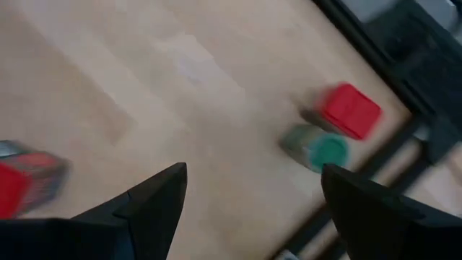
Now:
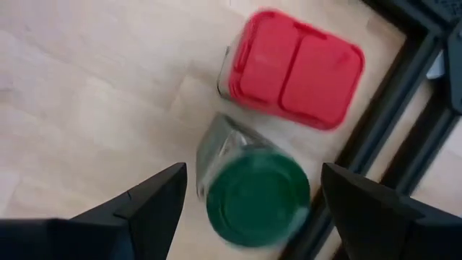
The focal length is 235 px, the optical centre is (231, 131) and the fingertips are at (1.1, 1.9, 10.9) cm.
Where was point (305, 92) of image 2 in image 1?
[353, 120]
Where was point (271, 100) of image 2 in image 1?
[339, 119]
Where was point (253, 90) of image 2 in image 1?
[333, 113]
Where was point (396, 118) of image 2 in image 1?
[394, 155]
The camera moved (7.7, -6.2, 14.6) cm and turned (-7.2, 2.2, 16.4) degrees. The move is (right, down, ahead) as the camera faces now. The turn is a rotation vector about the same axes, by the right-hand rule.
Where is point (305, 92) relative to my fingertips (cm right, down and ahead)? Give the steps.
Same point in image 1: (353, 120)
Lens distortion: small
Without the rotation = (353, 120) rotated by (7.2, -2.2, -16.4) degrees = (332, 58)
Parallax in y = 58 - 92 = -34 px
Pixels from centre = 58 - 131 = -73 px
Depth = (focal length * move down - pixels from centre * move ahead) / parallax = (235 * (-6.2) - (-73) * 14.6) / (-34) = (-1457 - (-1065.8)) / (-34) = -391.2 / (-34) = 11.5 cm
Right of the camera = (x - centre x) * depth / focal length = (305 - 231) * 11.5 / 235 = 3.6 cm
Down from the camera = (y - centre y) * depth / focal length = (92 - 131) * 11.5 / 235 = -1.9 cm
Offset = (right, down, depth) - fingertips = (3.6, -1.9, 11.5) - (1.1, 1.9, 10.9) = (2.5, -3.8, 0.6) cm
Between the fingers? no
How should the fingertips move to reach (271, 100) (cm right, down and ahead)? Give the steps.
Same point in image 1: (339, 119)
Lens distortion: small
Without the rotation = (339, 119) rotated by (7.2, -2.2, -16.4) degrees = (319, 61)
Parallax in x = 319 - 271 = 48 px
Pixels from centre = 319 - 231 = 88 px
Depth = (focal length * move right - pixels from centre * move ahead) / parallax = (235 * 7.7 - 88 * 14.6) / 48 = (1809.5 - 1284.8) / 48 = 524.7 / 48 = 10.9 cm
Right of the camera = (x - centre x) * depth / focal length = (271 - 231) * 10.9 / 235 = 1.9 cm
Down from the camera = (y - centre y) * depth / focal length = (100 - 131) * 10.9 / 235 = -1.4 cm
Offset = (right, down, depth) - fingertips = (1.9, -1.4, 10.9) - (1.1, 1.9, 10.9) = (0.8, -3.3, 0.0) cm
Between the fingers? no
